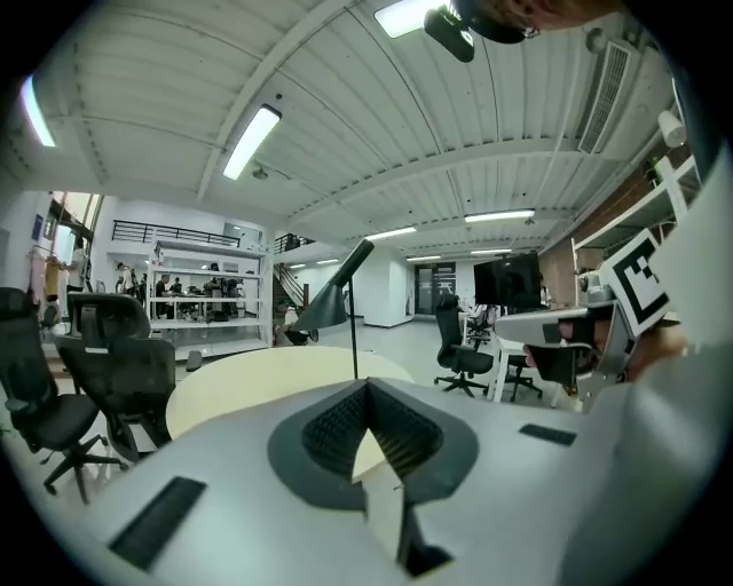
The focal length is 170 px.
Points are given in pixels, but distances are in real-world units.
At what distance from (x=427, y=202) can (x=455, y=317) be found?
2366 millimetres

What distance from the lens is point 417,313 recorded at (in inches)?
226.38

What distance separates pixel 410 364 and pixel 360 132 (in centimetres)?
339.1

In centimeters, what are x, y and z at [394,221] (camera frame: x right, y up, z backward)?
(70.7, 177.6, -409.4)

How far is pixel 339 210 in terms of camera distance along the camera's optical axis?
350.5 centimetres

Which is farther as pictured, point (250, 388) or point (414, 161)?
point (414, 161)

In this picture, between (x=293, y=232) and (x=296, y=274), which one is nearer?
(x=293, y=232)

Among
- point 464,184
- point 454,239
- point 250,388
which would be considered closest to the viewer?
point 250,388

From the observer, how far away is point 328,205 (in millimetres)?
2946

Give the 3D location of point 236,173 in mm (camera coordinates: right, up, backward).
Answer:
(-1546, 1431, -1539)

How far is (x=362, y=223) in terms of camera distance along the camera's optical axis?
426.0 cm

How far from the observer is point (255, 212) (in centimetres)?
312.6

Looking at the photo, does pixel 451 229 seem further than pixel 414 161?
Yes

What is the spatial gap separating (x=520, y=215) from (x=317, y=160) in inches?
134.03

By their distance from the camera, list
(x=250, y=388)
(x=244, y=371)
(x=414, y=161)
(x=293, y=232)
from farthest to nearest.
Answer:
(x=293, y=232), (x=414, y=161), (x=244, y=371), (x=250, y=388)

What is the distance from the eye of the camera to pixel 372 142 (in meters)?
1.70

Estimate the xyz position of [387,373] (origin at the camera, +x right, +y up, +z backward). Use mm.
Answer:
(106, -396, -798)

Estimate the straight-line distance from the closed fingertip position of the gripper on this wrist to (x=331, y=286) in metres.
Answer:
0.38

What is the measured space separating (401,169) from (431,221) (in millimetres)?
2168

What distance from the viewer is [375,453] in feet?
1.23

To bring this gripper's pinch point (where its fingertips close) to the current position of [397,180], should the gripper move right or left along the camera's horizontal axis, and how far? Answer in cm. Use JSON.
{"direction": "right", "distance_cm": 44.2}

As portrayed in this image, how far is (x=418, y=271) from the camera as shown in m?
5.76

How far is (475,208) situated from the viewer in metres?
3.11

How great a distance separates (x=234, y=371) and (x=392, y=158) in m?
2.73

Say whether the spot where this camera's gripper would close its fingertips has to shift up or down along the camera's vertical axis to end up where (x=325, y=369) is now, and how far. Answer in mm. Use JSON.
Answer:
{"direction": "down", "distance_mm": 350}

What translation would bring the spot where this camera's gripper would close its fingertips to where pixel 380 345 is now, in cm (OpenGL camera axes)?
(33.5, -116.4, -381.2)

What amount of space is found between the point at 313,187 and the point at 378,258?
344.6cm
